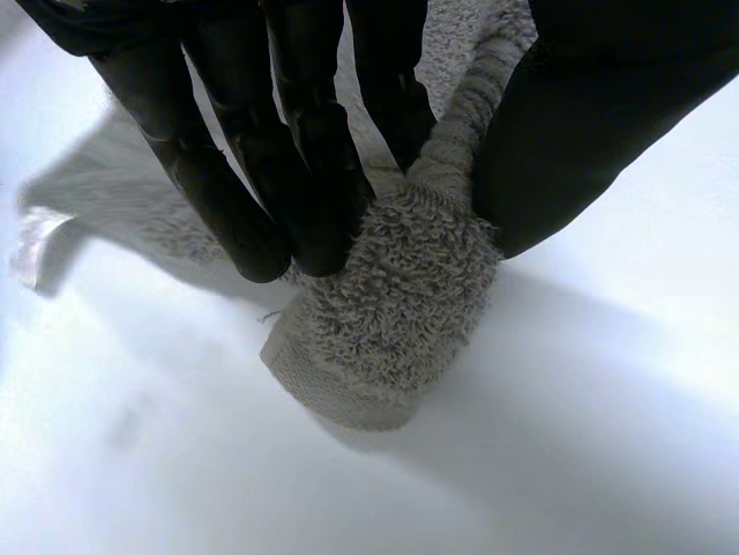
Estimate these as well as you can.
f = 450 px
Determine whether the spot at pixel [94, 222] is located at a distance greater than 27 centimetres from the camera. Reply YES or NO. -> YES
